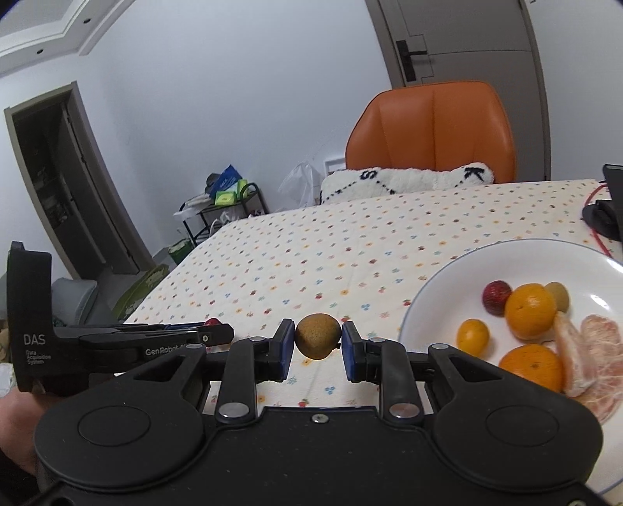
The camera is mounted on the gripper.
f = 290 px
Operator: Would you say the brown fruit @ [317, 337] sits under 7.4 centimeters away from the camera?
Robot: No.
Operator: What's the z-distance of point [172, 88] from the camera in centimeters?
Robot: About 162.4 centimeters.
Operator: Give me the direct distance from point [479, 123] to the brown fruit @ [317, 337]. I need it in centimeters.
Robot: About 64.1 centimeters.
